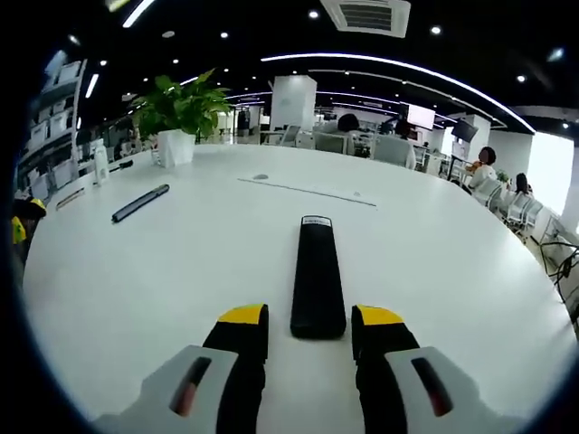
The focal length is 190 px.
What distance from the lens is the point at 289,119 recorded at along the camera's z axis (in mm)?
4886

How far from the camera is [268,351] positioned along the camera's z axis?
0.10 m

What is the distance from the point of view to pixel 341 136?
2.13 metres

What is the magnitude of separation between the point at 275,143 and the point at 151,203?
325.2 centimetres

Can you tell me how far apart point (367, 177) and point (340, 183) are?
5.14 inches

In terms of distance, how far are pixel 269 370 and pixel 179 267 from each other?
12.6cm

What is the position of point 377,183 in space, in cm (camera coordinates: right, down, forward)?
(18.7, -9.5, 45.7)

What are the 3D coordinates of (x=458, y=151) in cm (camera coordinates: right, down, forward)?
(264.8, -120.0, 232.4)

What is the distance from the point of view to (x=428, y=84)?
3243 millimetres

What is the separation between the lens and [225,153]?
2.370 feet

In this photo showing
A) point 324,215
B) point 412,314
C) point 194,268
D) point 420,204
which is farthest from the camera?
point 420,204

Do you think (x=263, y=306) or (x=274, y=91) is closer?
(x=263, y=306)

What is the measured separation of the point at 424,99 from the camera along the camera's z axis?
4314mm

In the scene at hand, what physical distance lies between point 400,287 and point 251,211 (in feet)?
0.70

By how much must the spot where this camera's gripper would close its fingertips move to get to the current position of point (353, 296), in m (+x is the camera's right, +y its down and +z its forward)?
(0.029, 0.007, 0.017)

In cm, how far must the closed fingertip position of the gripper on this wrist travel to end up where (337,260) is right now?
4.9

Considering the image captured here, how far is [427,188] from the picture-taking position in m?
0.51

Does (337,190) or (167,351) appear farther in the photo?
(337,190)

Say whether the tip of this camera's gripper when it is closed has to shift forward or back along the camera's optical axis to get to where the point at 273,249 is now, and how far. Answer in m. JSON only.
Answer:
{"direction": "forward", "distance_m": 0.066}

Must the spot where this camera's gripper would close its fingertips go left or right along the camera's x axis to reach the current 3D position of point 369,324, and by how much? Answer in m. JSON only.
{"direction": "right", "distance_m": 0.020}

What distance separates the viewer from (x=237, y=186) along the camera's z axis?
35.3 centimetres

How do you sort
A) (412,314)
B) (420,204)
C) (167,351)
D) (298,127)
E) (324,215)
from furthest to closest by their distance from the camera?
(298,127), (420,204), (324,215), (412,314), (167,351)

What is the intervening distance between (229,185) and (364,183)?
31.0 cm

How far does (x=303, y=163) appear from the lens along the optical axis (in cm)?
58.9

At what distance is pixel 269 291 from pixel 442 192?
0.63 meters

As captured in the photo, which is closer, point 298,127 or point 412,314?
point 412,314

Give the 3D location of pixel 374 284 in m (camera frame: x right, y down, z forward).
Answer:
(0.063, 0.057, 0.158)
